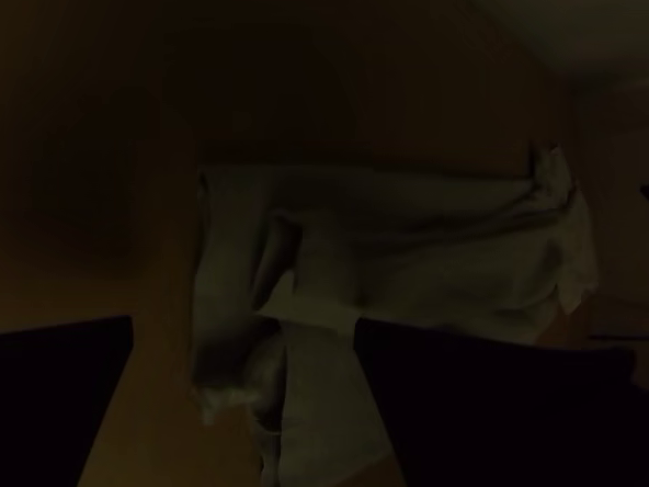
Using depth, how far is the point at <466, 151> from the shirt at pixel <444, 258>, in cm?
10.6 centimetres.
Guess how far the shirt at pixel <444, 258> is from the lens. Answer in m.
0.251 metres.
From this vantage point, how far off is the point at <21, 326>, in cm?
10.1 centimetres.
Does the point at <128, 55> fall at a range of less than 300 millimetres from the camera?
Yep.
